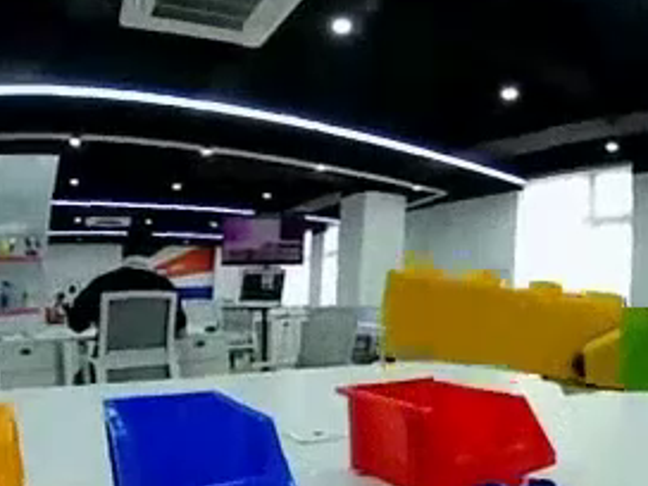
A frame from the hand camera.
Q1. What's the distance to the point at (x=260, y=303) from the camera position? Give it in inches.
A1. 138.4 in

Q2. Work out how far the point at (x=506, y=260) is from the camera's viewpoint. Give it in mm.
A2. 5384 mm

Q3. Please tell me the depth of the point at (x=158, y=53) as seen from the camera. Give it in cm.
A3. 347.9 cm

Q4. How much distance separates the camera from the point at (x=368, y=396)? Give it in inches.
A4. 16.5 in

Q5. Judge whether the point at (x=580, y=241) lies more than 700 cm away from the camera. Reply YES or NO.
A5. NO

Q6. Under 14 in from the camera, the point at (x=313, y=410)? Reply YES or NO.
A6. NO

